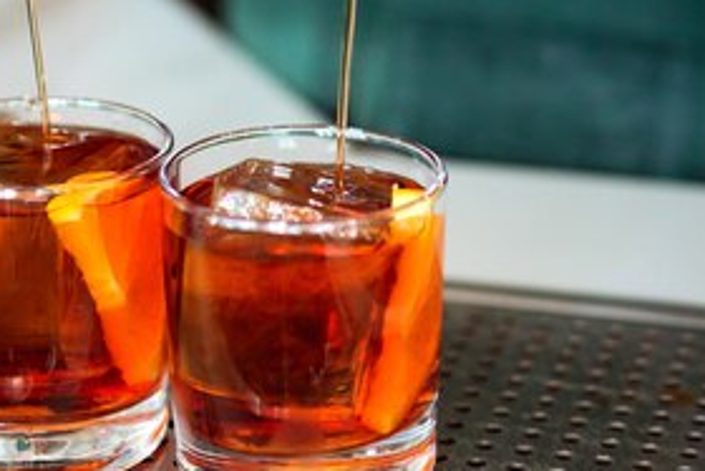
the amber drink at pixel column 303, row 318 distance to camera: 86.1 cm
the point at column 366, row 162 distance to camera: 92.8 cm
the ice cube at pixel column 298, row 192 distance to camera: 89.3 cm
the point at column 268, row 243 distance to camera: 85.8 cm
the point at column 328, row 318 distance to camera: 86.2 cm
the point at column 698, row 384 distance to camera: 99.4 cm
